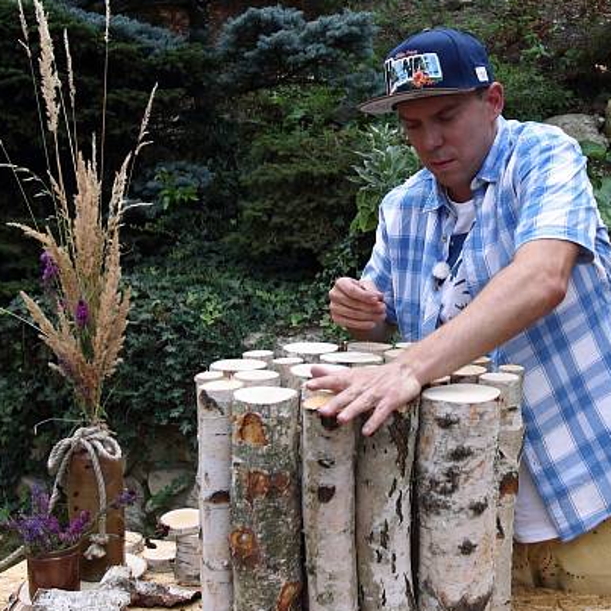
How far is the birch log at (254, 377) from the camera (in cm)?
185.3
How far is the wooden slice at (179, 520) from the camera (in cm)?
241.0
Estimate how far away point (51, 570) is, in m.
2.152
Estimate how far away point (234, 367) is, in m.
2.031
